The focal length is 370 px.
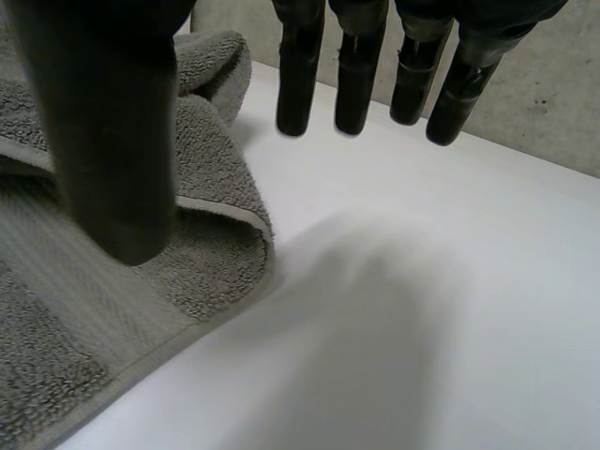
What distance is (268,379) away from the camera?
209 mm

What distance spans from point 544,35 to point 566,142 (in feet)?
0.516

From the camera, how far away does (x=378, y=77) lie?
26.59 inches

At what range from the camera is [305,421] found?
0.634 feet

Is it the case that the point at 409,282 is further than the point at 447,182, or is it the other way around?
the point at 447,182

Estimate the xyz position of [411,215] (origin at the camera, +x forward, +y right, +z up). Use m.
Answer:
(0.361, 0.112, 0.007)

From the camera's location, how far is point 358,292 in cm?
27.2

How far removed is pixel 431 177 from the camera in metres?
0.433

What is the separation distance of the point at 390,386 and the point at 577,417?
0.110 m

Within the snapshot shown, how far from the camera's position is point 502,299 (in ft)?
0.932

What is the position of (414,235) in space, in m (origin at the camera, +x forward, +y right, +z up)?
(0.336, 0.107, -0.013)

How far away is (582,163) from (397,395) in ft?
1.708

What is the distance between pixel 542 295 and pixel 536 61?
0.408 meters

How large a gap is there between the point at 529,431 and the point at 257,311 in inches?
6.71

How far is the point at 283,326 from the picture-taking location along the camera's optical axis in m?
0.239

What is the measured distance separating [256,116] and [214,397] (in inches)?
15.52

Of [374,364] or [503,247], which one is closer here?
[374,364]

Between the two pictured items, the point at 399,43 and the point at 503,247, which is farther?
the point at 399,43

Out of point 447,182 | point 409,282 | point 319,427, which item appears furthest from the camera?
point 447,182

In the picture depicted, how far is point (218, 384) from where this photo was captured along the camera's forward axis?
20.1cm

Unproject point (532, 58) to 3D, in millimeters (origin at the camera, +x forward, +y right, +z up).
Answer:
(533, 344, 238)

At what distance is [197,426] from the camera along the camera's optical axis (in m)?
0.183

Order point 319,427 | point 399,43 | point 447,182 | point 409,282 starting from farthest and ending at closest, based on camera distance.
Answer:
point 399,43 → point 447,182 → point 409,282 → point 319,427
